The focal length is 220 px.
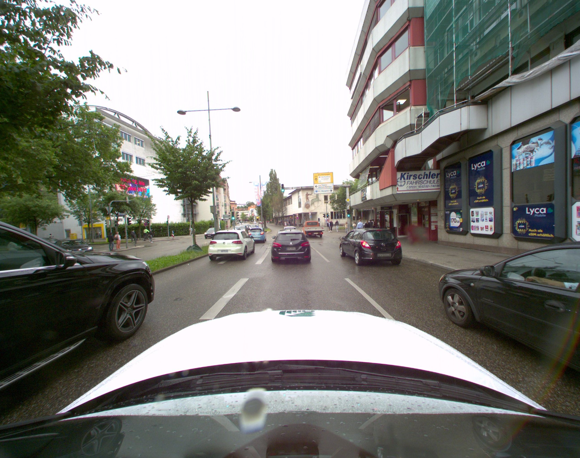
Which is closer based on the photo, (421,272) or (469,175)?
(421,272)

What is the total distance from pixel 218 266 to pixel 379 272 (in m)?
6.90

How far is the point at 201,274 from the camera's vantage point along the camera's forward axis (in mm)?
7433

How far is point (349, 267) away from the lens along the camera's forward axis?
803 centimetres

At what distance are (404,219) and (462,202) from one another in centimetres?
837

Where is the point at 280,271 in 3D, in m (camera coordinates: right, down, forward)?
(-0.48, 1.52, 7.63)

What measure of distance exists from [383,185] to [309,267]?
915 centimetres

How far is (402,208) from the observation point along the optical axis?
19252 mm

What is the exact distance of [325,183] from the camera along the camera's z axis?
2289 centimetres

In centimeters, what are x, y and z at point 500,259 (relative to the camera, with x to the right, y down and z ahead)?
(264, 40, 278)

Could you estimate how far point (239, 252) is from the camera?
33.4 feet

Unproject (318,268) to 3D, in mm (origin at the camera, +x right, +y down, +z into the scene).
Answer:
(907, 1490, 7961)

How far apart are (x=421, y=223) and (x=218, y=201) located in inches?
2770

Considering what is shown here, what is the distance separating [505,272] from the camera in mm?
2791

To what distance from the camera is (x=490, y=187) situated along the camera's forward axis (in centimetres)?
935

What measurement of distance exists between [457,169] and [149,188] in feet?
207

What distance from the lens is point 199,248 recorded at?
12.9m

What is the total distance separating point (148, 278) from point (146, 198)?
41821 millimetres

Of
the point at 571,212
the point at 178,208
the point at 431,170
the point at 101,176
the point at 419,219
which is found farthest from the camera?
the point at 178,208

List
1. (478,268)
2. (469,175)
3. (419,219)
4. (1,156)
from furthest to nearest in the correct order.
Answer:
(419,219), (469,175), (1,156), (478,268)

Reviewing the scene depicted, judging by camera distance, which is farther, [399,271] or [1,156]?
[399,271]

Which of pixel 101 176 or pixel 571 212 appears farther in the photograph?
pixel 101 176

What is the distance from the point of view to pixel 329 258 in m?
10.2
